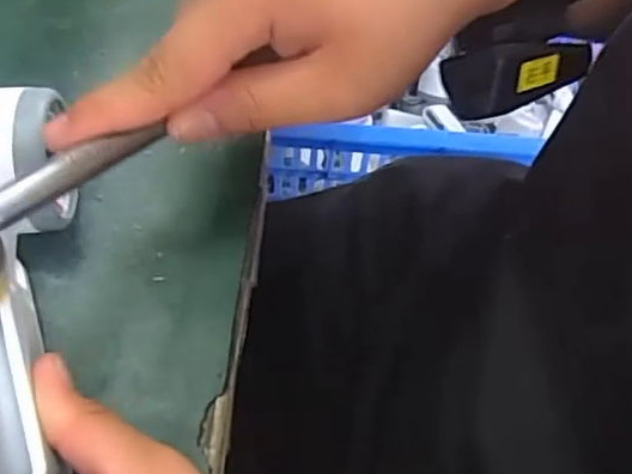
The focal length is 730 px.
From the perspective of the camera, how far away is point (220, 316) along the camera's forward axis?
1.007 ft

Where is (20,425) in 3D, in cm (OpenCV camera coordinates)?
(-10.0, 6.4, 24.2)

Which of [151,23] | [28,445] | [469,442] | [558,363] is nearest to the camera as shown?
[28,445]

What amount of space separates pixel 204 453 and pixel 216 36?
156mm

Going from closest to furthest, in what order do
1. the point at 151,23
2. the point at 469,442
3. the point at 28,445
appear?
the point at 28,445 → the point at 469,442 → the point at 151,23

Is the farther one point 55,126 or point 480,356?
point 480,356

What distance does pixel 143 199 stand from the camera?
1.065 ft

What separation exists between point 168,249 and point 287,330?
0.11m

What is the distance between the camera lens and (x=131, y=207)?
1.059 ft

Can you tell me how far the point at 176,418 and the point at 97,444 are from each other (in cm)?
4.9

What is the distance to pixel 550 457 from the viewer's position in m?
0.27

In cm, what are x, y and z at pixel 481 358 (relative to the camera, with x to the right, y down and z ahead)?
(6.9, 5.1, 30.8)

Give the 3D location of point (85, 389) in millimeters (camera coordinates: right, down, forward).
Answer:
(-92, 61, 286)

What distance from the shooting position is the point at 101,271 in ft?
1.02

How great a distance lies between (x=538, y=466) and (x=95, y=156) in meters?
0.20

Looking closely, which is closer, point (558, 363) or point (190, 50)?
point (190, 50)

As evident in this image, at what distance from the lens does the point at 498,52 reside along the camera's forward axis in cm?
29.8

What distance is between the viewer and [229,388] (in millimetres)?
294

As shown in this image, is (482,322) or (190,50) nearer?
(190,50)

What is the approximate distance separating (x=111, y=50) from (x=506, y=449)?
257 millimetres

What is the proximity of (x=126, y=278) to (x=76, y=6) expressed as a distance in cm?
15.4

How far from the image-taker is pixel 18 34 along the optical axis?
362mm

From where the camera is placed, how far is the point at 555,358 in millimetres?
274
